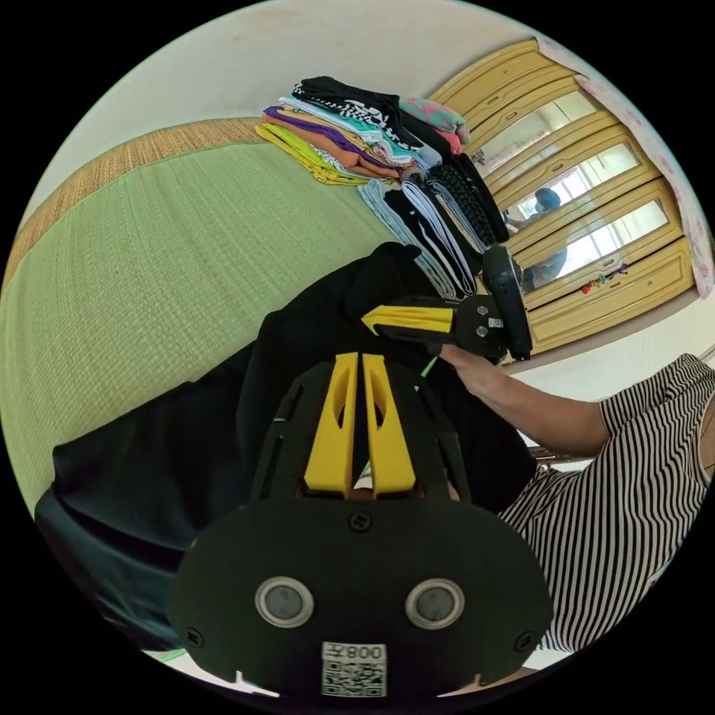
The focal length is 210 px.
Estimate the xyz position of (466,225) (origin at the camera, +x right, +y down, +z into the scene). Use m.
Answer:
(0.436, -0.560, 0.673)

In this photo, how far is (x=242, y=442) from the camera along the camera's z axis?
0.641ft

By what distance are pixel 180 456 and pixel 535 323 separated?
67.13 inches

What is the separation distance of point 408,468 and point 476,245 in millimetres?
939

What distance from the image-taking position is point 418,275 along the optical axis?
1.536 ft

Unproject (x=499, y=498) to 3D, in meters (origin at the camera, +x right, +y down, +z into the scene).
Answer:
(0.258, 0.247, 0.285)

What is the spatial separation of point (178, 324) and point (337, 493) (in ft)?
0.894

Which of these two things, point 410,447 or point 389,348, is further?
point 389,348

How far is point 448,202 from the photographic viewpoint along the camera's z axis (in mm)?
662

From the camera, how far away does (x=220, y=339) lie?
226 millimetres

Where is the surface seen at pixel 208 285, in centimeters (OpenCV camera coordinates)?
(-20.4, -10.6, 22.9)

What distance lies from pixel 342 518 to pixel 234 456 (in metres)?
0.202

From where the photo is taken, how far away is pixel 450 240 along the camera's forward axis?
16.85 inches

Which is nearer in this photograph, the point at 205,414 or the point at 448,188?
the point at 205,414

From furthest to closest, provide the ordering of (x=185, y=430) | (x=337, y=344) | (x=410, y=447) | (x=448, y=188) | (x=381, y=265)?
(x=448, y=188), (x=381, y=265), (x=337, y=344), (x=185, y=430), (x=410, y=447)

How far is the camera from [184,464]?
159 mm

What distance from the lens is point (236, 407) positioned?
206mm

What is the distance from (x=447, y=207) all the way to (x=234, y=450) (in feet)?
3.297

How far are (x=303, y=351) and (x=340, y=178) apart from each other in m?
0.506

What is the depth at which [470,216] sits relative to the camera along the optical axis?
64.6 cm

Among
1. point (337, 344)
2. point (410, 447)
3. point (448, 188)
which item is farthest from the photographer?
point (448, 188)

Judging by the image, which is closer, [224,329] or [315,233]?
[224,329]

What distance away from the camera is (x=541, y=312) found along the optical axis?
3.365 feet
